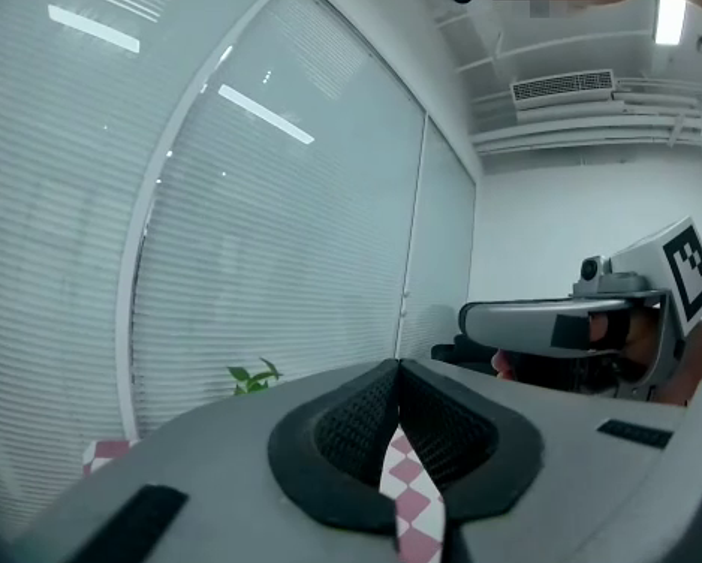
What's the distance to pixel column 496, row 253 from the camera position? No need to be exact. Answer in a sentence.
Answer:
Along the camera's viewing axis, pixel column 496, row 253 is 1.9 m out.
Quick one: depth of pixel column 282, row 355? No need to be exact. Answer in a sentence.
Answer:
Along the camera's viewing axis, pixel column 282, row 355 is 0.8 m out.
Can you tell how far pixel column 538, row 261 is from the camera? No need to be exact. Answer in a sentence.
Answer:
The distance from the camera to pixel column 538, row 261 comes out to 1.6 m.
